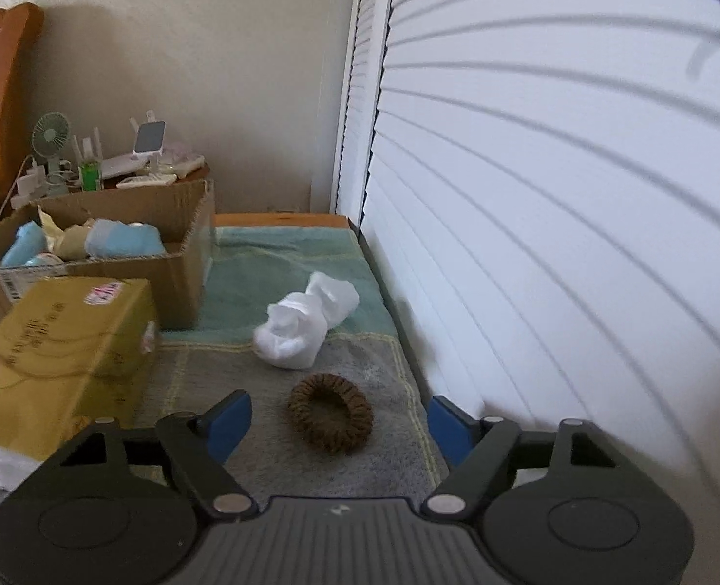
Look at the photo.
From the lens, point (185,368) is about 21.2 cm away.
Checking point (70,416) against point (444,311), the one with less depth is point (70,416).
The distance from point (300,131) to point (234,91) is 20.4 cm.
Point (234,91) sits 76.8 cm from the camera.
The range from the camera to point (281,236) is 37.6 cm.
